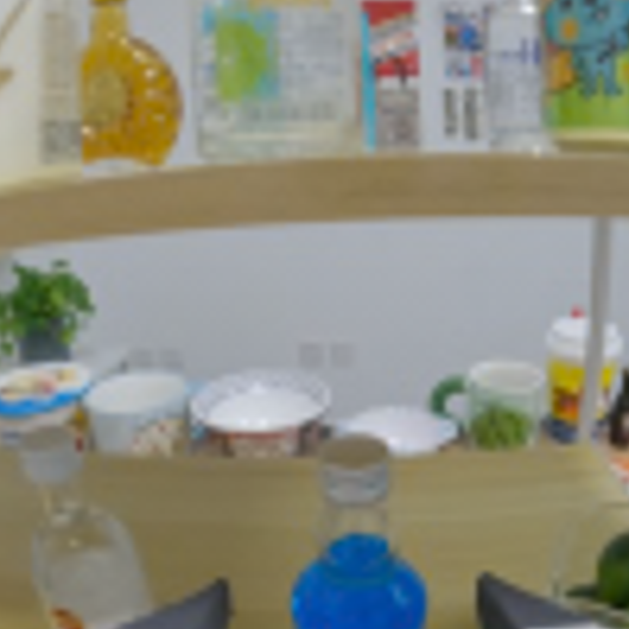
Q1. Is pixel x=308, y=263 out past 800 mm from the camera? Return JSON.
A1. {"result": true}

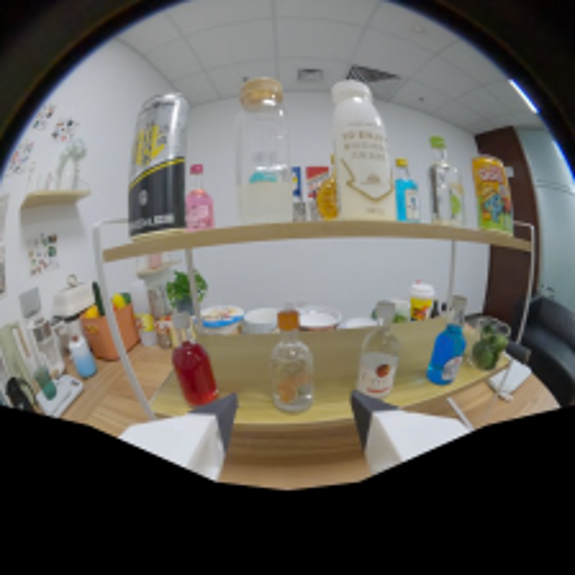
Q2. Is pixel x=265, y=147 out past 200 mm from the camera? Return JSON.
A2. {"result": false}

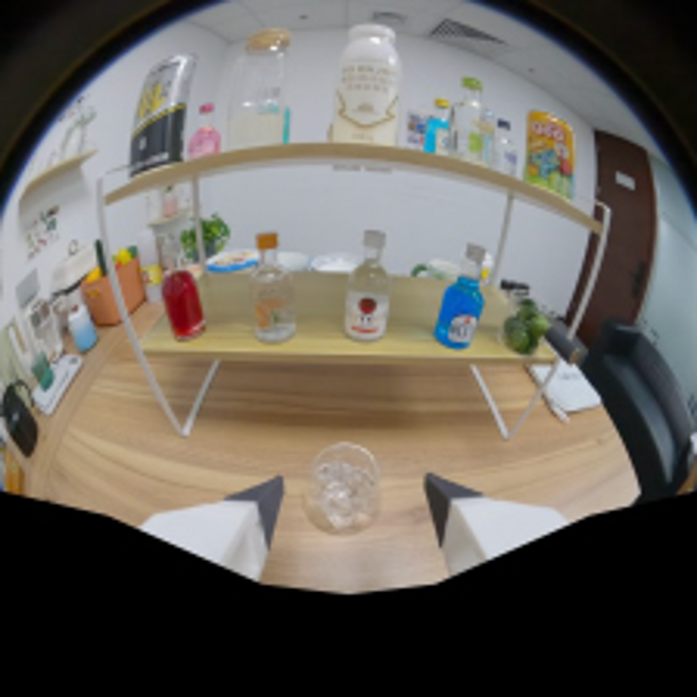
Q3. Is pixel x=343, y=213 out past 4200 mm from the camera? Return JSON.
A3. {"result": false}

